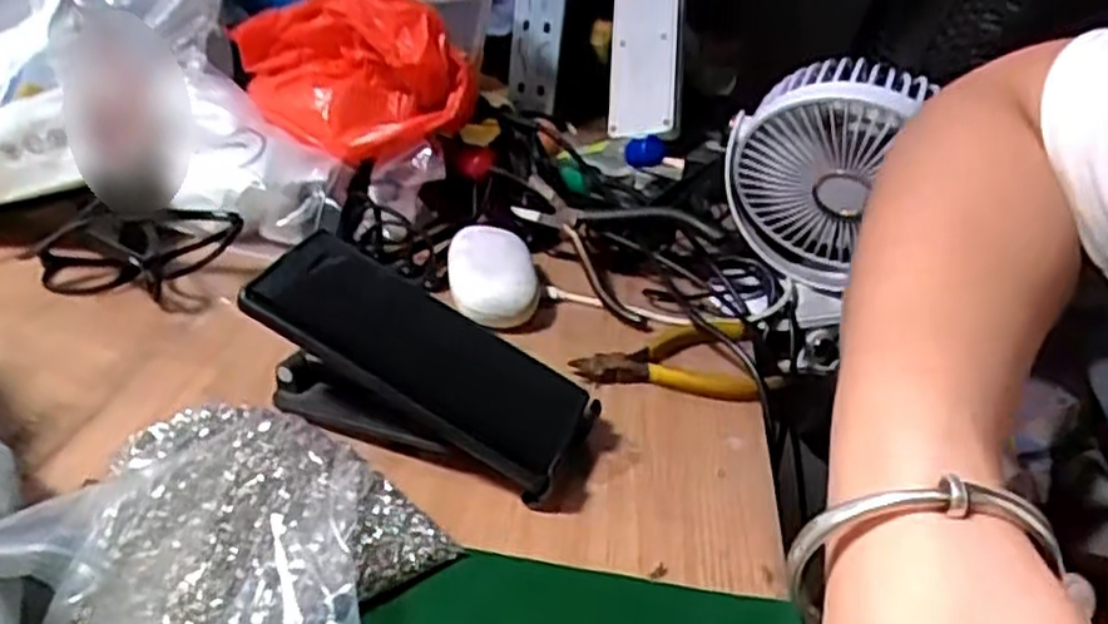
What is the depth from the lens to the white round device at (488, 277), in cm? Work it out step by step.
Opposite edges: (494, 226), (494, 329)
Real size across the view ~ 6.6 cm
Size in the image = 329 - 226 = 103 px
Focal length ~ 880 px
Depth = focal length * real size / size in the image = 880 * 6.6 / 103 = 56.4 cm
